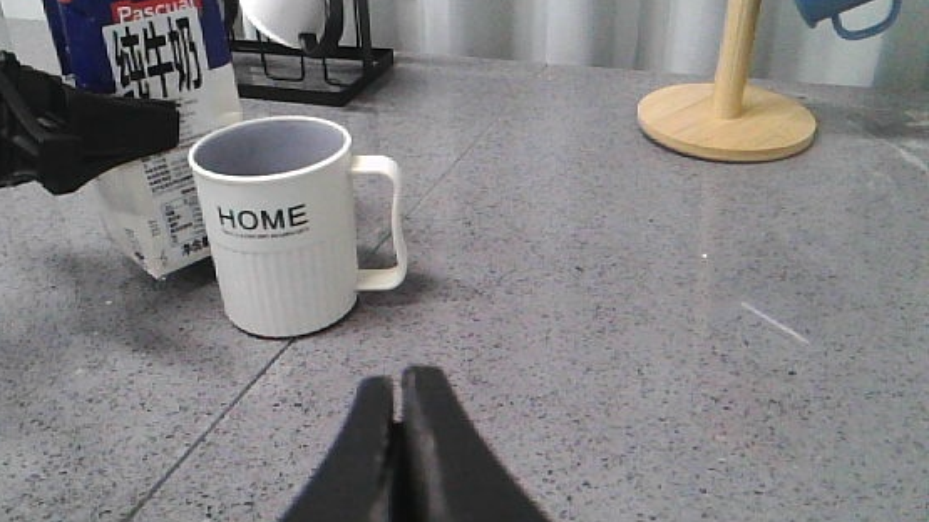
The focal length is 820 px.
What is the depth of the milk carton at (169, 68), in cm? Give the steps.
True size ≈ 7.8 cm
Edges: (80, 87), (228, 56)
Size in pixels = √((228 − 80)² + (87 − 56)²) = 151 px
Distance from the camera = focal length × true size ÷ size in pixels = 820 × 7.8 ÷ 151 = 42.4 cm
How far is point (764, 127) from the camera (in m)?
0.615
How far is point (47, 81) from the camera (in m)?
0.392
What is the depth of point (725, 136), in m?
0.606
